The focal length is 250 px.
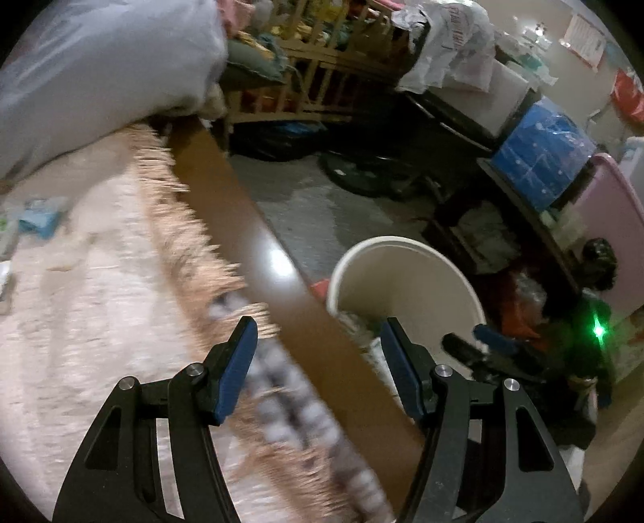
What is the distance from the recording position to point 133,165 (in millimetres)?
177

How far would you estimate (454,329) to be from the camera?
37.0 centimetres

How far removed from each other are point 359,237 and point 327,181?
1.045 ft

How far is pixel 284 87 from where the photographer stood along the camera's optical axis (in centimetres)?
74.9

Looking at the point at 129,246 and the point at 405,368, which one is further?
the point at 129,246

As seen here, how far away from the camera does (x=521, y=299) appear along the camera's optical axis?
70.2cm

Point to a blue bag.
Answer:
[543, 157]

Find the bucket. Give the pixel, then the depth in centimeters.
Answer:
(407,278), 42.6 centimeters

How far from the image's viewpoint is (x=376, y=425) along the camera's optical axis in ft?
0.439

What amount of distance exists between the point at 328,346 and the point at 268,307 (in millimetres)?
50

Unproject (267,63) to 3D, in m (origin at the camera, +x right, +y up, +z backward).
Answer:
(-0.091, 0.351, -0.325)

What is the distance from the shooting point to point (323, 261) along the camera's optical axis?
2.572ft

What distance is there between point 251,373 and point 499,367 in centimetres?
17.4

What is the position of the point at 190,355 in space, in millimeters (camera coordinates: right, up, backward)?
(-72, -52, -117)

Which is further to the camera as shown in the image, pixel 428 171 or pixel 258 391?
pixel 428 171

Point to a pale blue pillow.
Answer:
(101,68)

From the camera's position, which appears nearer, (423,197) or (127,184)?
(127,184)

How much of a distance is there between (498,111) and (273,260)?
3.608 ft

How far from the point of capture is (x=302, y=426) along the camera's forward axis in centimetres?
11.3

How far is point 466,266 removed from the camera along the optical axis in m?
0.855
